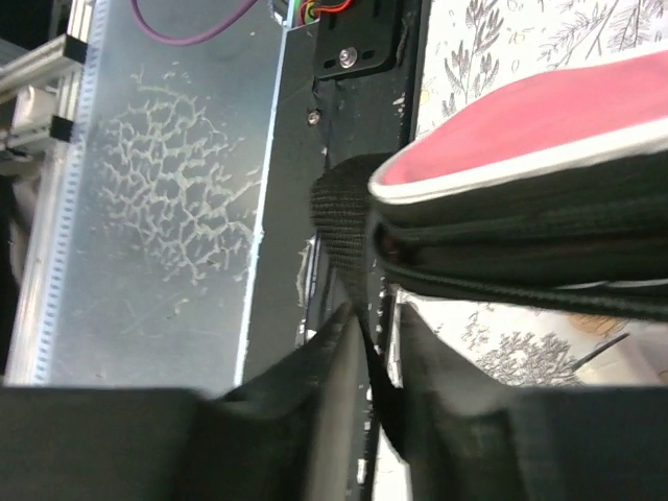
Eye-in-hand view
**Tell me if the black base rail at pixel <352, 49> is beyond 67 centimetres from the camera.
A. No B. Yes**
A.

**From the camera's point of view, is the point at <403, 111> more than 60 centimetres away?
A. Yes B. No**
B.

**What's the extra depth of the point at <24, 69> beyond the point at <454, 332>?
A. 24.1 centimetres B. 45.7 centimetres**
B.

